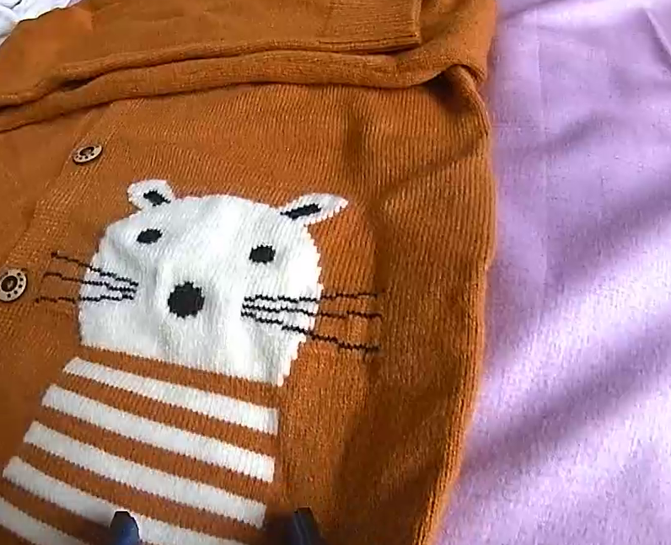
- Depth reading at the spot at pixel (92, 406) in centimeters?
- approx. 12.4 cm
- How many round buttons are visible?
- There are two round buttons visible.
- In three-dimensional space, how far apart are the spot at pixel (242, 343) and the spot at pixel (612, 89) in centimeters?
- approx. 18.5 cm
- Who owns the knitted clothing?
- The photo can't tell who owns the knitted clothing.
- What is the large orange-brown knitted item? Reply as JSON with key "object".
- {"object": "cardigan"}
